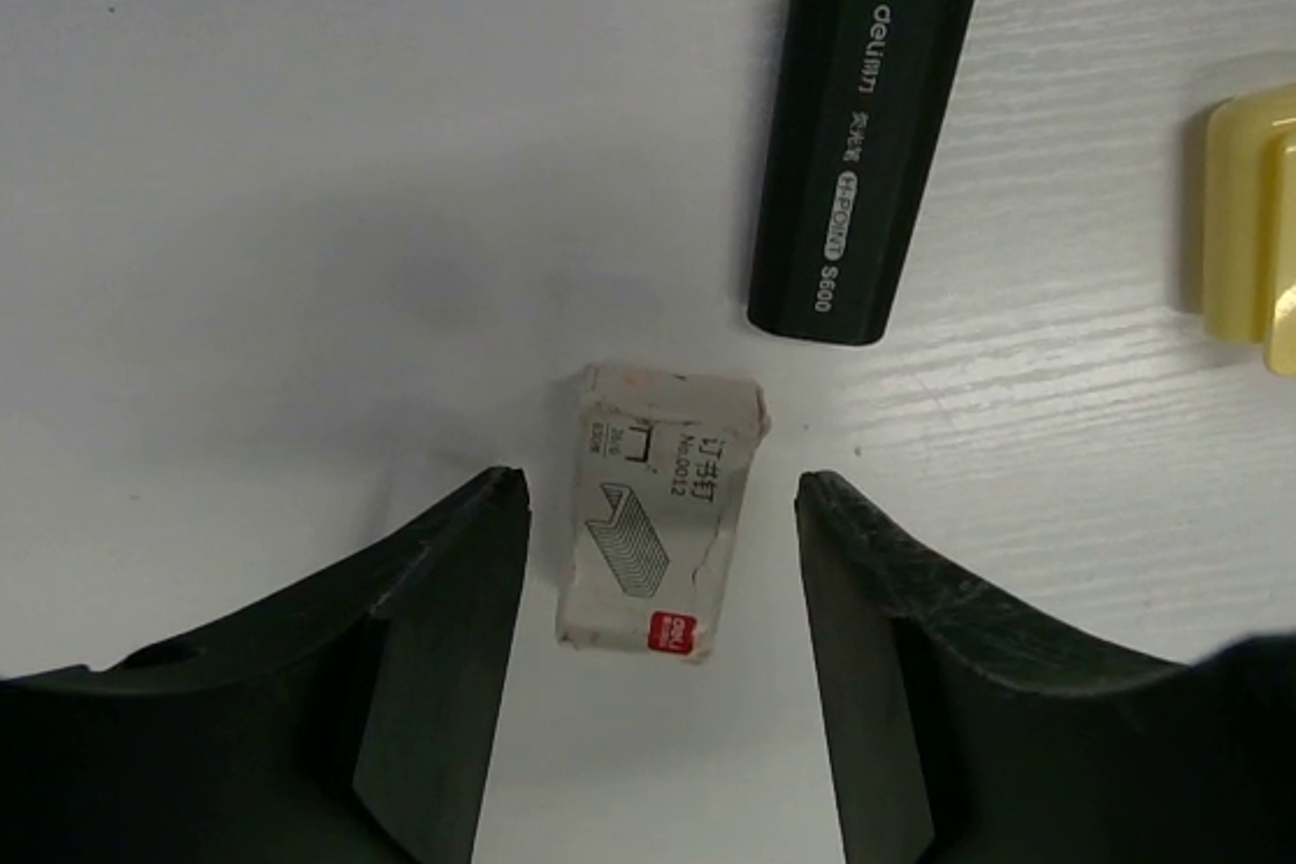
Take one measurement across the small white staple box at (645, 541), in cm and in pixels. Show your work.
Physical span ≈ 5.2 cm
Edges: (630, 652), (670, 373)
Span in pixels = √((670 - 630)² + (652 - 373)²) = 282 px
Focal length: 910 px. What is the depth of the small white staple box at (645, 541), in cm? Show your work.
Depth = focal length · physical span / span in pixels = 910 · 5.2 / 282 = 16.8 cm
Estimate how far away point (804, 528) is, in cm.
14.6
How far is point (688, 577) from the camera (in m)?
0.165
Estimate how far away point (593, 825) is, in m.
0.209
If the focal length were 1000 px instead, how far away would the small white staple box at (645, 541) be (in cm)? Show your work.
Depth = focal length · physical span / span in pixels = 1000 · 5.2 / 282 = 18.4 cm
